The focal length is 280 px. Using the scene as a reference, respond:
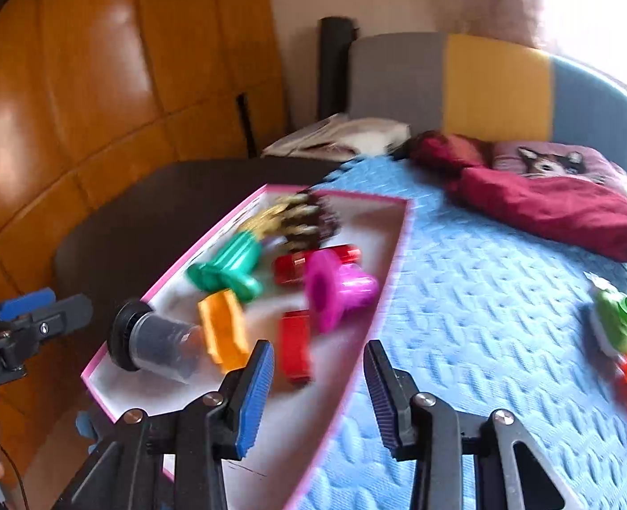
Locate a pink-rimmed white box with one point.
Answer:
(395, 248)

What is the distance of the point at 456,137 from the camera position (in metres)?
0.546

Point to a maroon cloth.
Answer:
(555, 212)

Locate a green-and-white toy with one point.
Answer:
[613,325]

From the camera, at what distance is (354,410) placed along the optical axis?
14.5 cm

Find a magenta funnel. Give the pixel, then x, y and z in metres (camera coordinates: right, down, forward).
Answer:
(337,290), at (0.015, 0.021, 0.166)

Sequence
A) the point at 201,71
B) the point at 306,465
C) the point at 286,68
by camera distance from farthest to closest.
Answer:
1. the point at 286,68
2. the point at 201,71
3. the point at 306,465

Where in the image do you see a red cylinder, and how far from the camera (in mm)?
(292, 266), 218 mm

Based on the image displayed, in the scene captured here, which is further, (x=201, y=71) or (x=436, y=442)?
(x=201, y=71)

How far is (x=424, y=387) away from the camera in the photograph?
0.486 feet

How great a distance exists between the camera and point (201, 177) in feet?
1.968

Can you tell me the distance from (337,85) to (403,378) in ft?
3.907

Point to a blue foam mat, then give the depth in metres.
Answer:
(502,310), 0.182 metres

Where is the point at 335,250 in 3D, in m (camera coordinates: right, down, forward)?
(0.018, -0.003, 0.223)

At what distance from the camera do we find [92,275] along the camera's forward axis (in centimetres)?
36.2

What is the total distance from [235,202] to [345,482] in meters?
0.417

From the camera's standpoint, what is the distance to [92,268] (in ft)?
1.243

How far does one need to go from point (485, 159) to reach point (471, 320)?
2.318ft

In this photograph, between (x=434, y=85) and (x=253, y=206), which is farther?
(x=434, y=85)

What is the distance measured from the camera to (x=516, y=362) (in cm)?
14.6

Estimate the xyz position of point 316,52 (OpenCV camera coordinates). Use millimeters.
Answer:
(11, -1032, 1116)

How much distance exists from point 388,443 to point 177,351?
138 mm

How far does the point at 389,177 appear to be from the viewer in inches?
15.24
